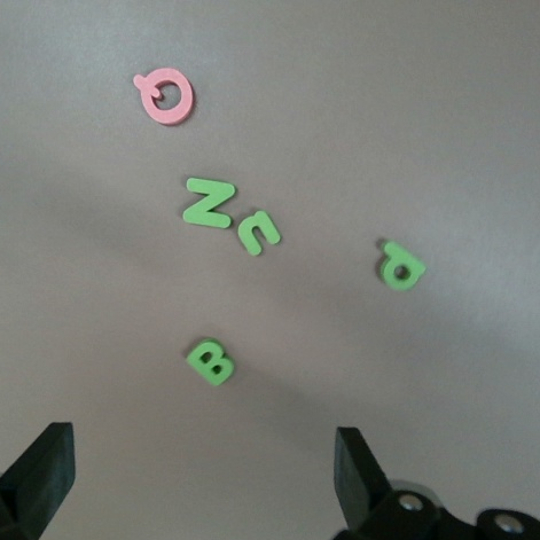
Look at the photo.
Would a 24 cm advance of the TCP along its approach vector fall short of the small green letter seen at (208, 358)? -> Nope
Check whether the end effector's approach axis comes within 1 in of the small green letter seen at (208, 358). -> Yep
